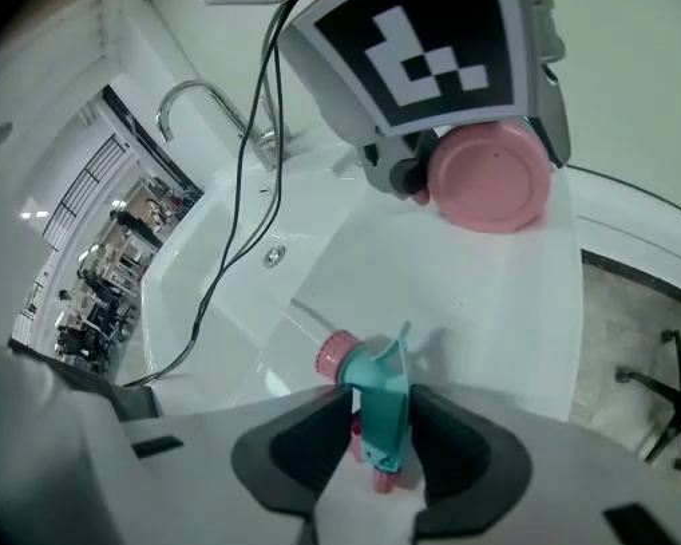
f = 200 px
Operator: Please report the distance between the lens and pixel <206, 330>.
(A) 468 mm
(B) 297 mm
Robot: A
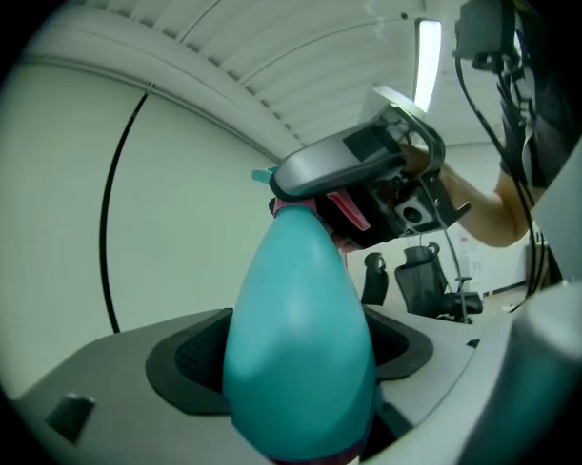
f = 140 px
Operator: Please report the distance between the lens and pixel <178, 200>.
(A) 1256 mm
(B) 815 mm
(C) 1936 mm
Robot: B
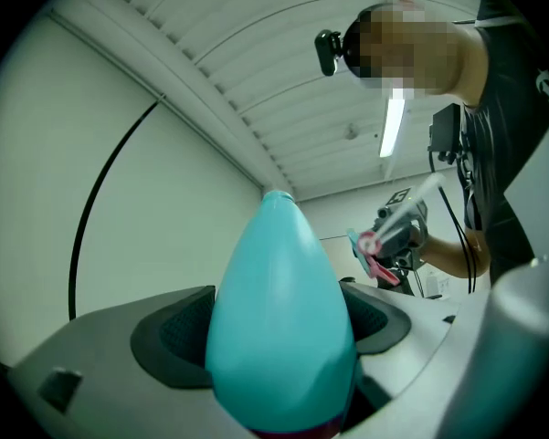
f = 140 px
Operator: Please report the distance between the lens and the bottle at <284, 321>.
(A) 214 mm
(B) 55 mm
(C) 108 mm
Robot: B
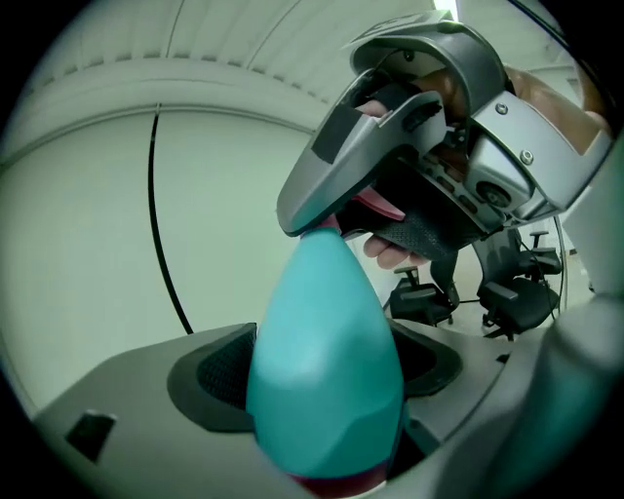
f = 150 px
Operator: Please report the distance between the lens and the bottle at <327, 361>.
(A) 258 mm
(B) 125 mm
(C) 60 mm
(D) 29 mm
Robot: C
